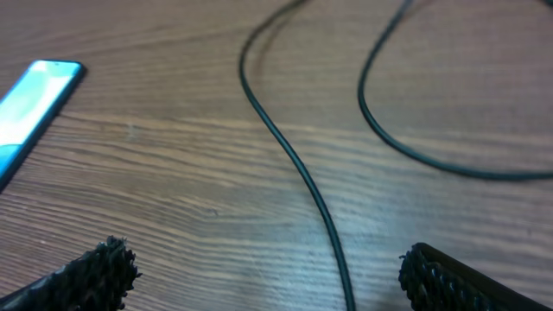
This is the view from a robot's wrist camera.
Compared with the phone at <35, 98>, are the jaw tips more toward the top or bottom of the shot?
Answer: The jaw tips are closer to the bottom edge than the phone at <35, 98>.
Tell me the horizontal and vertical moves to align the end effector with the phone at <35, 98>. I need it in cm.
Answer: Adjust 24.2 cm left and 0.5 cm up.
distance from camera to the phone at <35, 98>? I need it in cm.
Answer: 28.0 cm from the camera.
